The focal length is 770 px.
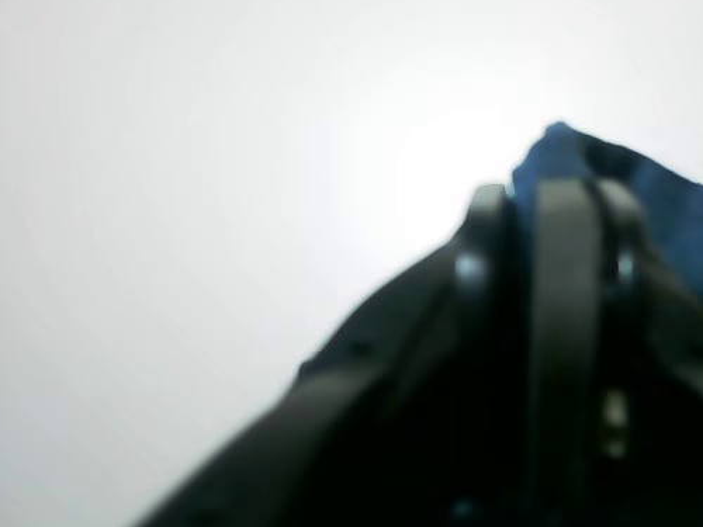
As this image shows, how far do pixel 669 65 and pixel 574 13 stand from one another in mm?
34

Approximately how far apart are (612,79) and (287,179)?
0.321 ft

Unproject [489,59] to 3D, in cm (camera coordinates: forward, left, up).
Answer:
(22.2, -4.1, 6.0)

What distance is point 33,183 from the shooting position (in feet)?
0.87

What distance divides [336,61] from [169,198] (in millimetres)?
65

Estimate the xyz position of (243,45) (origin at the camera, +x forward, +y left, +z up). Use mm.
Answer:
(256, 31, 68)

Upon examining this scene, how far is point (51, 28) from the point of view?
28.6cm

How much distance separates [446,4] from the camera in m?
0.23

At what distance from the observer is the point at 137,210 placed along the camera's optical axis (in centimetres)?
24.8

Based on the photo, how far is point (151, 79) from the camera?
0.865 feet

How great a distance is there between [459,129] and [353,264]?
1.91 inches

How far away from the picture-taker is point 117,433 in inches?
8.91

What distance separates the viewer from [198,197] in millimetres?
242

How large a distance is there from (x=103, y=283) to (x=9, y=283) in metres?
0.03

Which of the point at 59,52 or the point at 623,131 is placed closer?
the point at 623,131

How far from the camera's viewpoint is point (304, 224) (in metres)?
0.23

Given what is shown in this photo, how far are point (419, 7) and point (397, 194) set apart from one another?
0.06m

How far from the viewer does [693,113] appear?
0.19m

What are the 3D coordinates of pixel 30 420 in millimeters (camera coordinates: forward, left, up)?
(237, 86, -44)
